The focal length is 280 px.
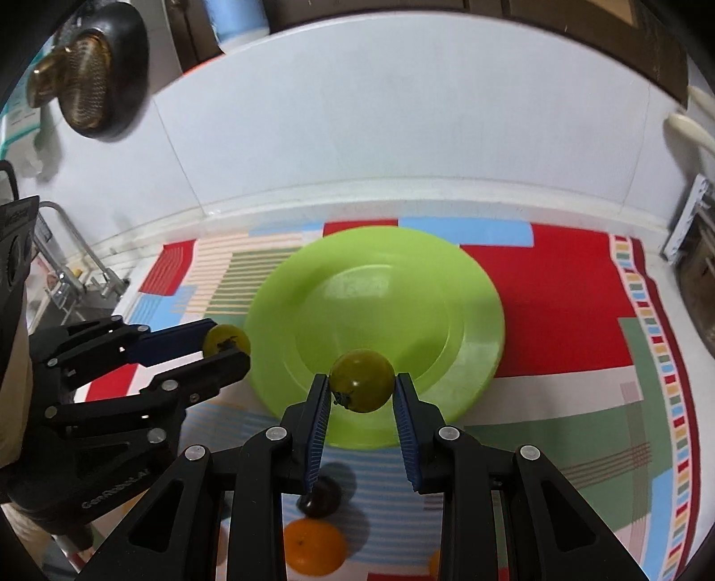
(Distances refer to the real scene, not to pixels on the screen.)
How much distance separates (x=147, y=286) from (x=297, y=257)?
9.98 inches

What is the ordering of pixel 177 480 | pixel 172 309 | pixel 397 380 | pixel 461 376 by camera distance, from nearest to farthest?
pixel 177 480
pixel 397 380
pixel 461 376
pixel 172 309

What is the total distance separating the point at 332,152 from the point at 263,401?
0.246 meters

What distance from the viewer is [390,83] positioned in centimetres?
18.9

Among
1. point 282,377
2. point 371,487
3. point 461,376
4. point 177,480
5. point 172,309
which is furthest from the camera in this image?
point 172,309

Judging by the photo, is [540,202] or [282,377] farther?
[540,202]

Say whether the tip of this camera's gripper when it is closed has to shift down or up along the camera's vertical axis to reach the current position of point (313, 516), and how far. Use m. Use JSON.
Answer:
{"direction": "down", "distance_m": 0.090}

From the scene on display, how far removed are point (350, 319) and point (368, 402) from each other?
12.6 centimetres

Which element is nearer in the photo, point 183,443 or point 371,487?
point 371,487

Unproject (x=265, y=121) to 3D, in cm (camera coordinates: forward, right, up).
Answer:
(22.8, -10.1, 19.5)

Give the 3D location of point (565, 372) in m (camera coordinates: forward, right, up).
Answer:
(0.175, 0.165, -0.053)

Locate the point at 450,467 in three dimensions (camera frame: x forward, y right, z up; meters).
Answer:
(0.066, 0.025, -0.046)

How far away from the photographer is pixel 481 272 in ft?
0.734

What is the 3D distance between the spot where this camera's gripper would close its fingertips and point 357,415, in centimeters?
5.6

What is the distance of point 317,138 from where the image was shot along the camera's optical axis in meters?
0.244

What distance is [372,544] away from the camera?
126 millimetres

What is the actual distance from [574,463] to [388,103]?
1.114 feet

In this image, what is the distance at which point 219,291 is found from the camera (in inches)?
11.37

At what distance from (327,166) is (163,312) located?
0.269m

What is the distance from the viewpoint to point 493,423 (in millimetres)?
165

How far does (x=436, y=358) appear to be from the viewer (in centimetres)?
19.6

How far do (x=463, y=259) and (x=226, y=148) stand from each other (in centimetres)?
28.8

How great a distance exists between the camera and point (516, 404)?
0.556ft

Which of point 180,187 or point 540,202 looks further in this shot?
point 180,187

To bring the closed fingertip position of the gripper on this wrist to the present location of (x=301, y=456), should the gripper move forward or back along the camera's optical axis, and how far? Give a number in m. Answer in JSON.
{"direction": "back", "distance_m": 0.058}

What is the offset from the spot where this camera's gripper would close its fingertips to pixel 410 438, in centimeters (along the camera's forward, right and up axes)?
(-4.9, 1.5, -0.5)

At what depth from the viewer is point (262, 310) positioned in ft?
0.778
